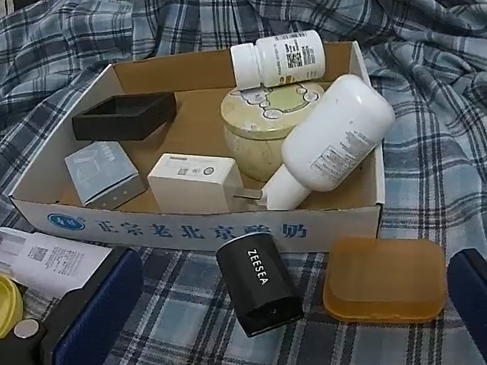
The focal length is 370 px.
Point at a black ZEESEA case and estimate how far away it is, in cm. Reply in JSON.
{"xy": [261, 285], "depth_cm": 15.6}
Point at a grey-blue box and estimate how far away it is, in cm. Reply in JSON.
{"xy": [104, 173], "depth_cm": 23.5}
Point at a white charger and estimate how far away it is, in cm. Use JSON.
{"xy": [192, 191], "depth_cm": 19.1}
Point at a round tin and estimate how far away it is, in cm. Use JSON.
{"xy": [261, 128], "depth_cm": 21.6}
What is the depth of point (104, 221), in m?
0.191
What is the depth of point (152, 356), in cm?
15.5
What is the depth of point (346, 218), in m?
0.175
